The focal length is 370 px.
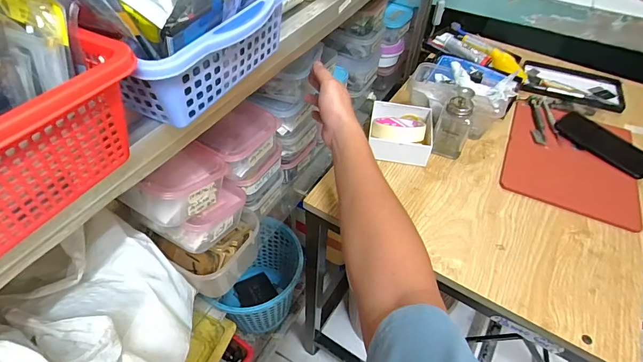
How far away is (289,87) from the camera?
0.65m

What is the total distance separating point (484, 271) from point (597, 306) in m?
0.13

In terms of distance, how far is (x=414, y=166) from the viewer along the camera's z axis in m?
0.60

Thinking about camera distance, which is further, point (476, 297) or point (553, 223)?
point (553, 223)

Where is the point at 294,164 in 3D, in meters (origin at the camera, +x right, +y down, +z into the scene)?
(-0.056, -0.034, 0.773)

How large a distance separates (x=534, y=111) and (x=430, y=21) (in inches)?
14.01

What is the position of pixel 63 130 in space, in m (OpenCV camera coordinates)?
(-0.157, -0.031, 0.225)

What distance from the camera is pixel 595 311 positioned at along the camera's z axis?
0.44m

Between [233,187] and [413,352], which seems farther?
[233,187]

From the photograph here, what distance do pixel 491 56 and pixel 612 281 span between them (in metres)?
0.46

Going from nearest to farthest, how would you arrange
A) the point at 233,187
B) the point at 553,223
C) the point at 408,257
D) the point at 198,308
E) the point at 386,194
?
the point at 408,257 → the point at 386,194 → the point at 553,223 → the point at 233,187 → the point at 198,308

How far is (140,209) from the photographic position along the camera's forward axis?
1.740 ft

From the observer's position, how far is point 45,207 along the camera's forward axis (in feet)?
0.79

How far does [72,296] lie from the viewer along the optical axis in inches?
19.11

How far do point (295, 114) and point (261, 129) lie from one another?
8.6 centimetres

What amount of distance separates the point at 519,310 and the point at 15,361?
20.81 inches

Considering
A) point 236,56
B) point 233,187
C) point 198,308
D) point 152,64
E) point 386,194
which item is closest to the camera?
point 152,64

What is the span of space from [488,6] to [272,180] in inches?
25.77

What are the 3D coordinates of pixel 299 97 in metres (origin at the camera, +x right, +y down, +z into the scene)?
(-0.040, -0.149, 0.659)

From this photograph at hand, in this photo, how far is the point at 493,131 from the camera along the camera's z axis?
25.56 inches

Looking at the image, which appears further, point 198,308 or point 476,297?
point 198,308

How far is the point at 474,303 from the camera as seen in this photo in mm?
479

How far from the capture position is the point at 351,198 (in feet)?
1.48
